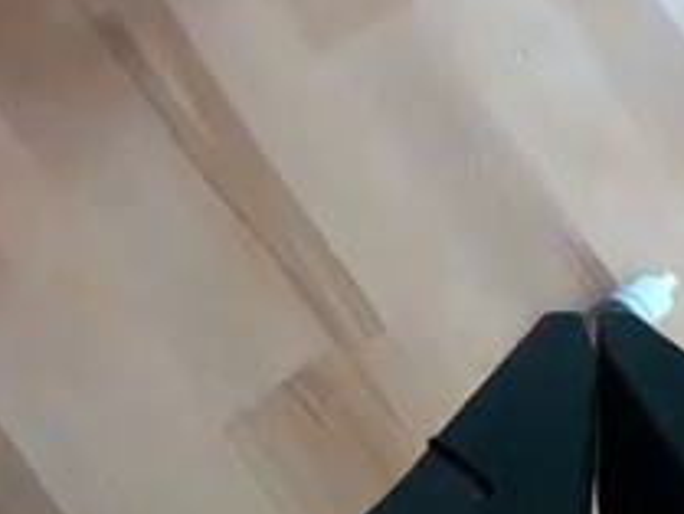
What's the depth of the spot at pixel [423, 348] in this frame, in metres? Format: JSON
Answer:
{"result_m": 0.327}
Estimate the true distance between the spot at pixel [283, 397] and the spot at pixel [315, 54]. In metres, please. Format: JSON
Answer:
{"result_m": 0.108}
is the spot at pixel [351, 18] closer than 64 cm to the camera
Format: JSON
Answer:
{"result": true}
